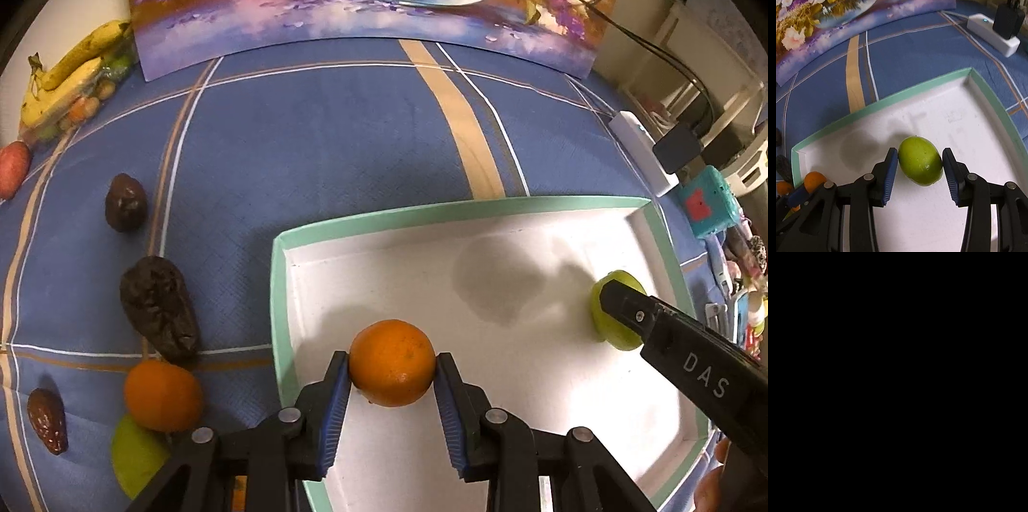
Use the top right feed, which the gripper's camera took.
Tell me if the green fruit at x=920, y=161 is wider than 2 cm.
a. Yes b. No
a
